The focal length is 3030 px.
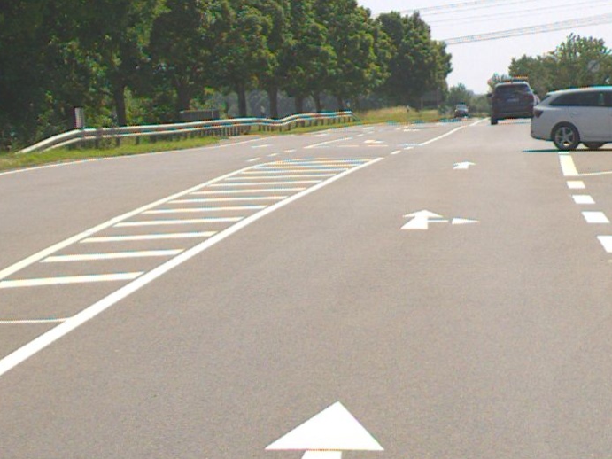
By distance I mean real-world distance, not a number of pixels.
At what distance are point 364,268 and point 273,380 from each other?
914 centimetres

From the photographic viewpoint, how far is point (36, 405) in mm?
14321

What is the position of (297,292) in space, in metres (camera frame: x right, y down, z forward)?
(-0.07, 0.46, 22.22)

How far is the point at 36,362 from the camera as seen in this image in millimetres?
16464

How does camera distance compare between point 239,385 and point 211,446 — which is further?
point 239,385

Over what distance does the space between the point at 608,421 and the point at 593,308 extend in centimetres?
683

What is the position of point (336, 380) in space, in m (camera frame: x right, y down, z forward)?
(0.16, 0.77, 15.60)

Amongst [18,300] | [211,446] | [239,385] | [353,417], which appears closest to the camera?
[211,446]

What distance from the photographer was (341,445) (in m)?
12.8

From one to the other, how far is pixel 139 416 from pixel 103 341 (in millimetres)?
3886

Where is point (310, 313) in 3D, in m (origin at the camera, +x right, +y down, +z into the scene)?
(0.03, 0.55, 20.12)

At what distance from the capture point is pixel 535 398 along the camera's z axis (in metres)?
15.2

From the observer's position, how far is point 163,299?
21.1 m

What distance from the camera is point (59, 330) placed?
60.6 ft

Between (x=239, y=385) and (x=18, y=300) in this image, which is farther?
(x=18, y=300)

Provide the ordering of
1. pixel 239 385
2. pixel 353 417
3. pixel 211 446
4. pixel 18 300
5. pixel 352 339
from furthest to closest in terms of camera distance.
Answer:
pixel 18 300, pixel 352 339, pixel 239 385, pixel 353 417, pixel 211 446

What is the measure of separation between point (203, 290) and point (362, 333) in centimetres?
371

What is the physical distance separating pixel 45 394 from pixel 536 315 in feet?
19.5

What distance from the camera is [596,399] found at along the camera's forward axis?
14629 mm

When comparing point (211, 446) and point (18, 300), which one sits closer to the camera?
point (211, 446)

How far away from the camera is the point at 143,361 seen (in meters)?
16.6

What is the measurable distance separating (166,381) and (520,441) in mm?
2895

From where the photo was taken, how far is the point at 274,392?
589 inches
